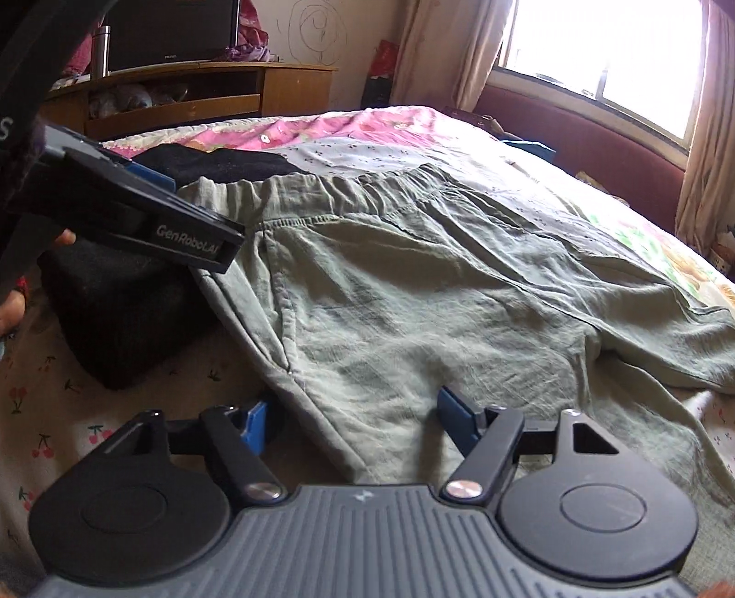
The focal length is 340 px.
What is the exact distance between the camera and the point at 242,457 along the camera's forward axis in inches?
2.64

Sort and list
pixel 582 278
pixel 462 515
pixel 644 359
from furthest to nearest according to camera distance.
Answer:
pixel 582 278 > pixel 644 359 > pixel 462 515

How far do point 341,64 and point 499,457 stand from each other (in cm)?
235.1

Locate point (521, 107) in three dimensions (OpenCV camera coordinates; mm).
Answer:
(961, -1222, 1648)

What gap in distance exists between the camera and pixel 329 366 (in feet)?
0.52

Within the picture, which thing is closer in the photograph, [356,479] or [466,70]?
[356,479]

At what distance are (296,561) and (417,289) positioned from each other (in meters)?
0.20

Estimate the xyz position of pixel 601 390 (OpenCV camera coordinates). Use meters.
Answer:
(0.161, 0.055, 0.186)

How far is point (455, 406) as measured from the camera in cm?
12.1

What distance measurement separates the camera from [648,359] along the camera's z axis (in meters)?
0.20

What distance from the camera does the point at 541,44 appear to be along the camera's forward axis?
156.1 centimetres

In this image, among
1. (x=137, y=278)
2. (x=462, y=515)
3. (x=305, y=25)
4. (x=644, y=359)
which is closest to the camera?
(x=462, y=515)

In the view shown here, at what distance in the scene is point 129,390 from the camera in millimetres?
137

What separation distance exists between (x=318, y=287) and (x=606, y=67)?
8.156 feet

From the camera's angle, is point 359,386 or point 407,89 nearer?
point 359,386

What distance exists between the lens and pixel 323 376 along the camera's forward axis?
153 millimetres

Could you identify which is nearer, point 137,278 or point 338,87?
point 137,278

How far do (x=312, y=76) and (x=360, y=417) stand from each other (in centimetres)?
141.6

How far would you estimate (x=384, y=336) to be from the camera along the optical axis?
0.18 m

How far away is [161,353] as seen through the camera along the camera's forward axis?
14.0 cm

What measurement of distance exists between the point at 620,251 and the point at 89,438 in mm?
596

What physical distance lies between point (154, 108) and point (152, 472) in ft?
3.66

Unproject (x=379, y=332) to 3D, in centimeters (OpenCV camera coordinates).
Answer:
(0.9, 1.3, 18.4)
